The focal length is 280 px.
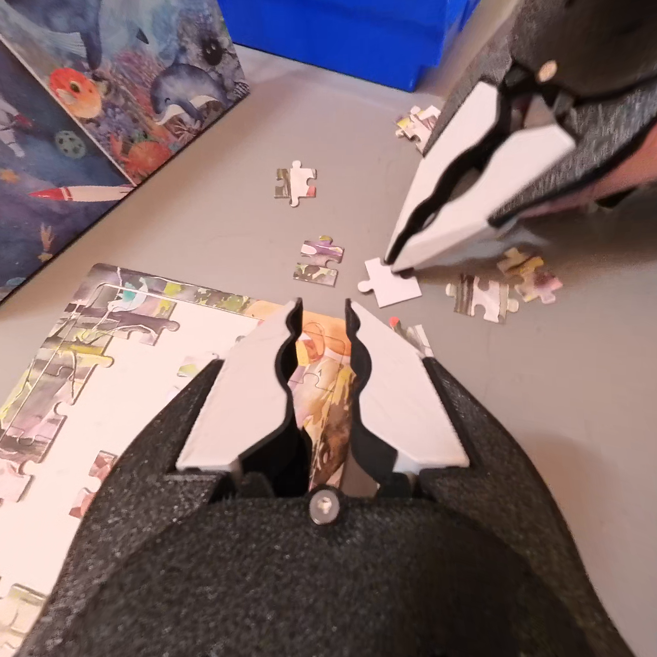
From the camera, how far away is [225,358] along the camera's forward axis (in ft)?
0.309

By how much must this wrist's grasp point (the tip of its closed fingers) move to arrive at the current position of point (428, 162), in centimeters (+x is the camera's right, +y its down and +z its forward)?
(5.9, -8.3, 0.9)

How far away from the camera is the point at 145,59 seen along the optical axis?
205 millimetres

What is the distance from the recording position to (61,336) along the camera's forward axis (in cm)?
19.1

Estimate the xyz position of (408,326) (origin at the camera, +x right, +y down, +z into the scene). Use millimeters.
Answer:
(54, -1, 186)

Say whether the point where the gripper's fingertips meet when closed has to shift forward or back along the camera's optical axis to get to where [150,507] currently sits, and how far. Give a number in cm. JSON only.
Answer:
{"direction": "back", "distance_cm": 9.8}

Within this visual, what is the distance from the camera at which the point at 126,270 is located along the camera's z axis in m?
0.208

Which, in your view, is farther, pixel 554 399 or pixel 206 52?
pixel 206 52

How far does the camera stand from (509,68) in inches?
5.22

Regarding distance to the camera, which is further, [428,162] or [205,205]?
[205,205]

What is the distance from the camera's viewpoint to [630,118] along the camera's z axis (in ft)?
0.334

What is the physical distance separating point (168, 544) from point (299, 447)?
4.72 inches

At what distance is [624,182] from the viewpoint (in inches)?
5.48

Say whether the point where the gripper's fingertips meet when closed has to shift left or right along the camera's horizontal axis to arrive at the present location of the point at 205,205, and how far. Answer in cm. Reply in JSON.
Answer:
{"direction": "left", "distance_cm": 10.2}

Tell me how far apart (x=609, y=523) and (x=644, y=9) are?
0.222 metres

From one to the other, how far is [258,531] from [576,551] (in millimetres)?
57

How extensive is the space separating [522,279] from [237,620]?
230 mm

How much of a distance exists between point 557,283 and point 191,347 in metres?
0.257

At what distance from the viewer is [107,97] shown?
199 millimetres

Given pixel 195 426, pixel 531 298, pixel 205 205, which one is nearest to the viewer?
pixel 195 426

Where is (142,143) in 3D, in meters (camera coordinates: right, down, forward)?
(-0.153, -0.152, 0.226)

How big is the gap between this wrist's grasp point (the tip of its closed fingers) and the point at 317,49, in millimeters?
290

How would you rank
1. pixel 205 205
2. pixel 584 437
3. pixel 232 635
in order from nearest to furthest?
1. pixel 232 635
2. pixel 584 437
3. pixel 205 205

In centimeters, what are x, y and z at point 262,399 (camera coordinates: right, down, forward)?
(-1.9, 2.0, 7.9)

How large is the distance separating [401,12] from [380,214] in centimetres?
16.2

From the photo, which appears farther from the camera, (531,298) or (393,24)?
(393,24)

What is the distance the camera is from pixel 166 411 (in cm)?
7.4
